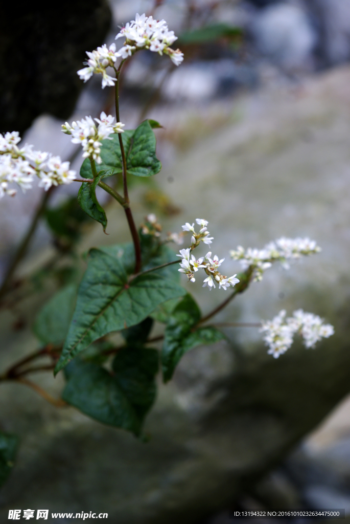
The camera's distance to the surface at (65, 2) is greater than its distance to the reddish-brown stem @ (125, 184) by 0.086 m.
The camera's distance to the green foliage @ (116, 297) is greater than its distance to the white flower cluster @ (133, 43) by 0.041 m.
The camera's distance to the surface at (251, 376) is greater than its distance to the white flower @ (274, 254) by 0.125 m.
The camera's distance to the surface at (71, 46) is greater than its distance to the surface at (130, 308) by 0.097 m.
The straight-line distance between the reddish-brown stem @ (125, 184) and the green foliage @ (116, 297) is 0.054 m.
